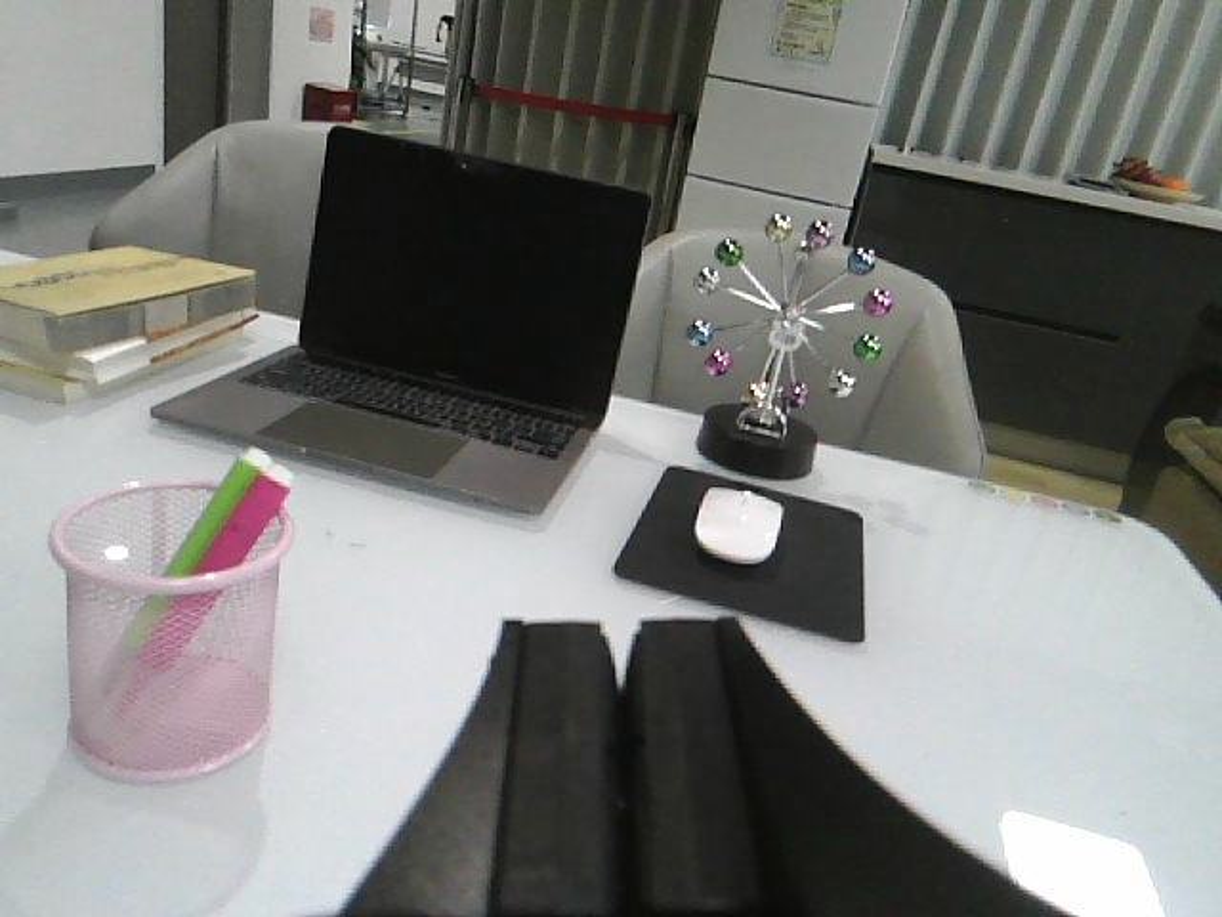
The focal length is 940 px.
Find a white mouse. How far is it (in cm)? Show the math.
Position in the image: (736, 520)
Opposite edges: (698, 512), (775, 538)
Apparent span = sqrt((775 - 698)**2 + (538 - 512)**2) = 81 px
Real span ~ 5.7 cm
Depth = focal length * real span / apparent span = 940 * 5.7 / 81 = 66.1 cm
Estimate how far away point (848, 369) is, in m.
1.039
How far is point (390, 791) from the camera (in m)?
0.405
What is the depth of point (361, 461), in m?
0.674
